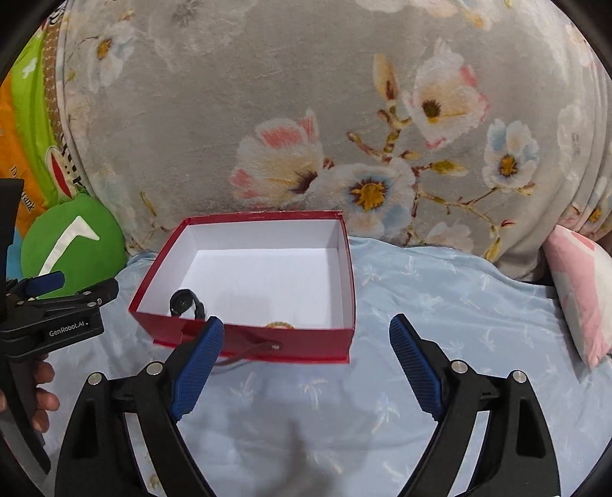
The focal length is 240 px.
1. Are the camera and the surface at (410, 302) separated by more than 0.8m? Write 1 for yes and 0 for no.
0
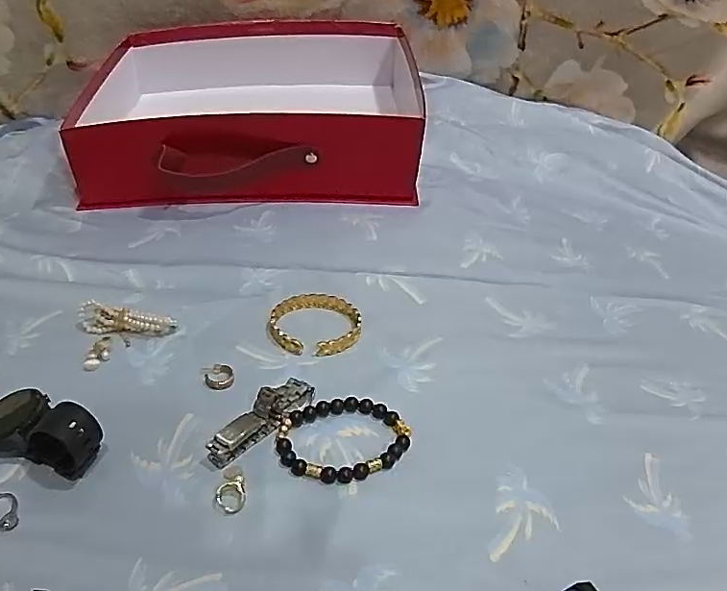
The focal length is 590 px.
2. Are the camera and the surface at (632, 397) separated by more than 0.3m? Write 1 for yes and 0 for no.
1
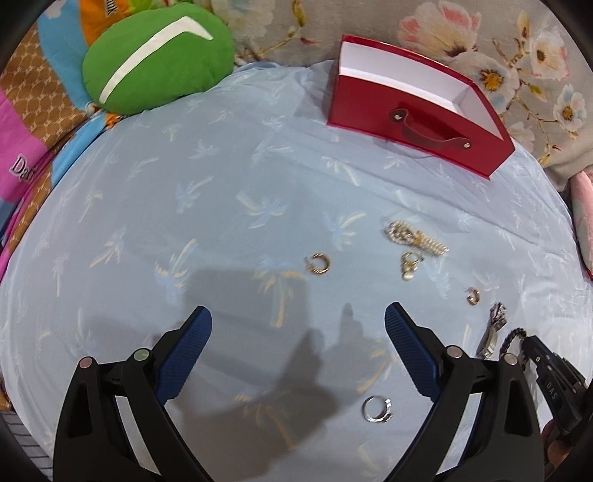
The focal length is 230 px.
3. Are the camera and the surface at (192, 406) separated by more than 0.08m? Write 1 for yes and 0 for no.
1
